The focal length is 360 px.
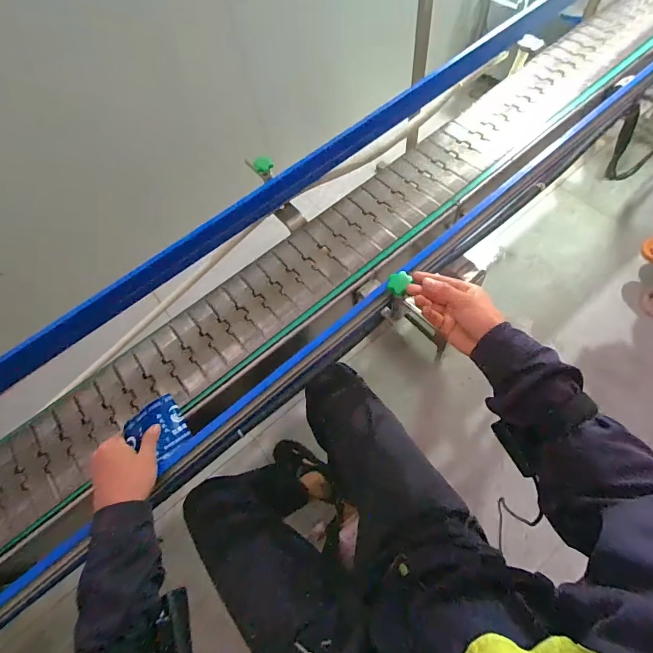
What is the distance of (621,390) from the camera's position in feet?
3.747

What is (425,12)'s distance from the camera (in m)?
1.068

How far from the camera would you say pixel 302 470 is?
108.6cm

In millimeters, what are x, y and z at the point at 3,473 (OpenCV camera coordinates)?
(-526, 239, 580)

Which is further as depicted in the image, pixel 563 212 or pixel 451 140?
pixel 563 212

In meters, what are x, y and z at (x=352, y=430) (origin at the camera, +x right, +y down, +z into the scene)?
(0.045, 0.179, 0.613)

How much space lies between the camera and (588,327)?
4.168 feet

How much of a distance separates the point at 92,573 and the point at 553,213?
1.766 meters

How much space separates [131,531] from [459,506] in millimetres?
450

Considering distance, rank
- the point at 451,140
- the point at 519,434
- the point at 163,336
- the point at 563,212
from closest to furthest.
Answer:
the point at 519,434 < the point at 163,336 < the point at 451,140 < the point at 563,212

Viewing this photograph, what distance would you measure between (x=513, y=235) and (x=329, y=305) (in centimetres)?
136.8

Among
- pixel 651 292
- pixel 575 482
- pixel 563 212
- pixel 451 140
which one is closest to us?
pixel 575 482

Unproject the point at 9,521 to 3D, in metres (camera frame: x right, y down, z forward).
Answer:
(-0.482, 0.297, 0.542)

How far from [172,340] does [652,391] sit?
1.399 meters

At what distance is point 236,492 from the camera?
757 mm

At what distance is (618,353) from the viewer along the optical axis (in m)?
1.211

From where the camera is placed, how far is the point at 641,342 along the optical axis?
3.962ft

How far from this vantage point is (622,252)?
141.6cm

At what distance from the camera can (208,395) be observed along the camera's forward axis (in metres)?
0.582

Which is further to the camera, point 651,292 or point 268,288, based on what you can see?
point 651,292

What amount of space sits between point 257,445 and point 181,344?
0.727m

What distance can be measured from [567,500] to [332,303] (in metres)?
0.425

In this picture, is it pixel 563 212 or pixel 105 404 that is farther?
pixel 563 212
